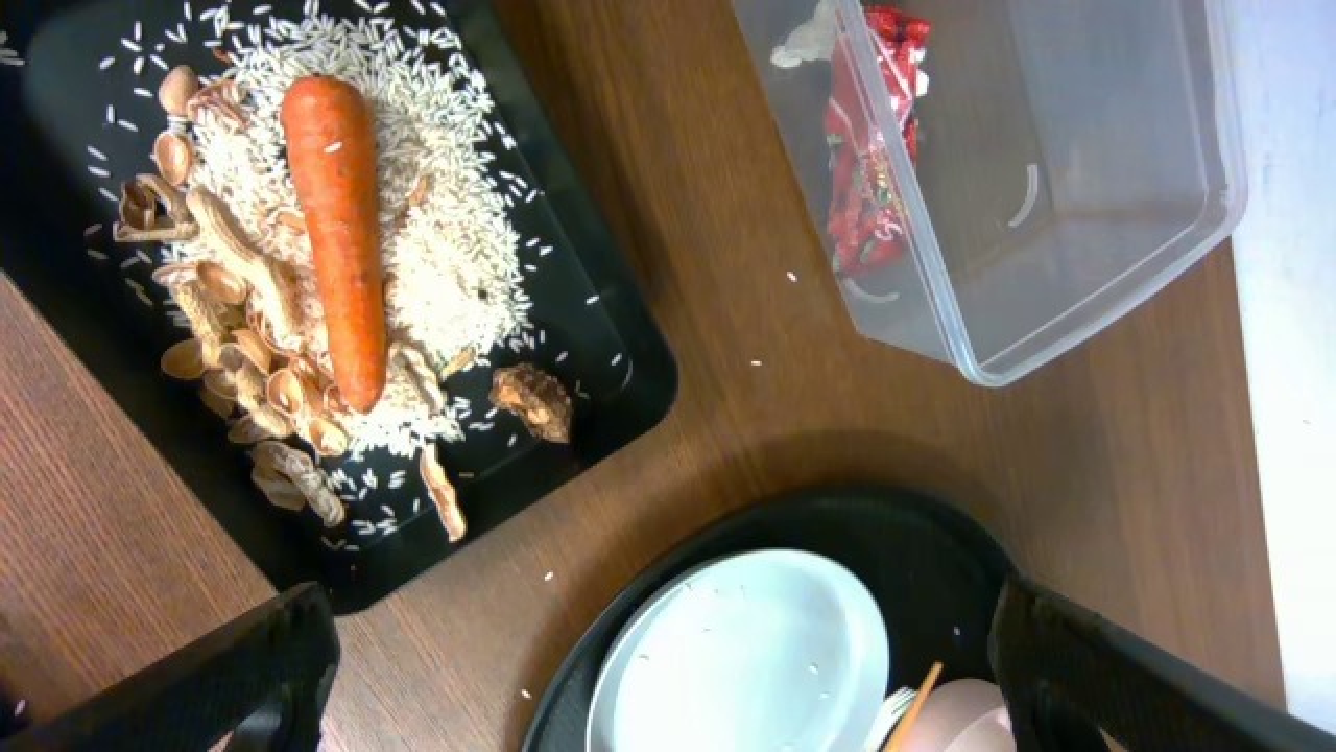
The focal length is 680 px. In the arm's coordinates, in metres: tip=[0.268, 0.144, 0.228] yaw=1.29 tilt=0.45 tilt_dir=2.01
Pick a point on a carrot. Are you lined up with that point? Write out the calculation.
Carrot: pixel (326, 111)
Going straight down, the gripper lands at: (492, 370)
Gap right in the picture ≈ -0.060 m
Gap up in the picture ≈ 0.103 m
Picture right, in the arm's axes = (cos(yaw), sin(yaw)) = (cos(1.29), sin(1.29)) = (0.277, 0.961)
Picture up, in the arm's axes = (-sin(yaw), cos(yaw)) = (-0.961, 0.277)
Move = gap right × picture right + gap up × picture up = -0.060 × (0.277, 0.961) + 0.103 × (-0.961, 0.277) = (-0.116, -0.029) m
New position = tip + move = (0.268, 0.144) + (-0.116, -0.029) = (0.152, 0.115) m
Length of the move = √((-0.116)² + (-0.029)²) = 0.120 m
Lined up (within 0.02 m)? 0.120 ≥ 0.02, so no
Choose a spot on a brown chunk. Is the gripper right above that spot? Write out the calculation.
Brown chunk: pixel (531, 395)
Going straight down, the gripper lands at: (492, 370)
Gap right in the picture ≈ 0.015 m
Gap up in the picture ≈ -0.010 m
Picture right, in the arm's axes = (cos(yaw), sin(yaw)) = (cos(1.29), sin(1.29)) = (0.277, 0.961)
Picture up, in the arm's axes = (-sin(yaw), cos(yaw)) = (-0.961, 0.277)
Move = gap right × picture right + gap up × picture up = 0.015 × (0.277, 0.961) + (-0.010) × (-0.961, 0.277) = (0.014, 0.012) m
New position = tip + move = (0.268, 0.144) + (0.014, 0.012) = (0.282, 0.156) m
Length of the move = √(0.014² + 0.012²) = 0.018 m
Lined up (within 0.02 m)? 0.018 < 0.02, so yes
